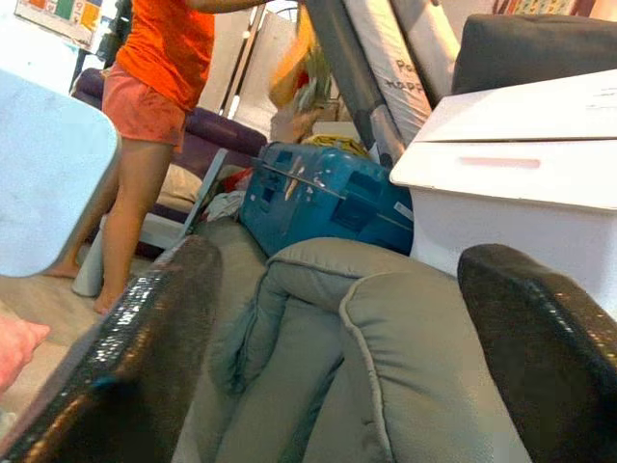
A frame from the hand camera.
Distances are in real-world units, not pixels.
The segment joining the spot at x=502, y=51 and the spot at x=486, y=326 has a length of 67 centimeters.
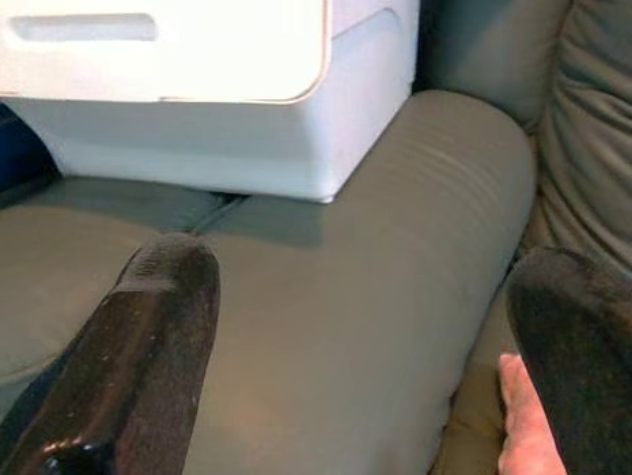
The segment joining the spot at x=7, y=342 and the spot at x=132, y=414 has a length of 42 centimeters.
